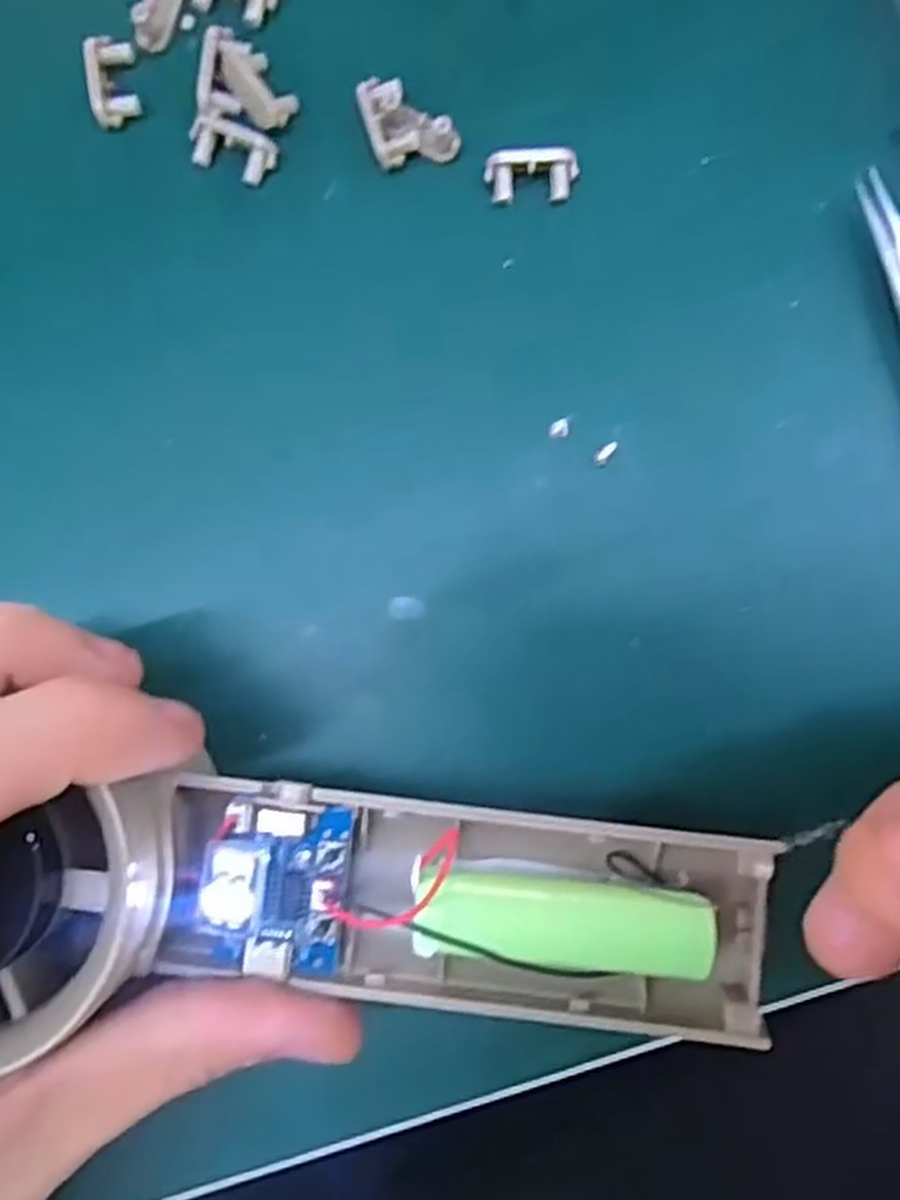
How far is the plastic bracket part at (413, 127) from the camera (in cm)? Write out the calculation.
Edges: (363, 125), (455, 125)
Real span ≈ 2.0 cm
Span in pixels = 455 − 363 = 92 px
Focal length ≈ 890 px
Depth = focal length × real span / span in pixels = 890 × 2.0 / 92 = 19.3 cm
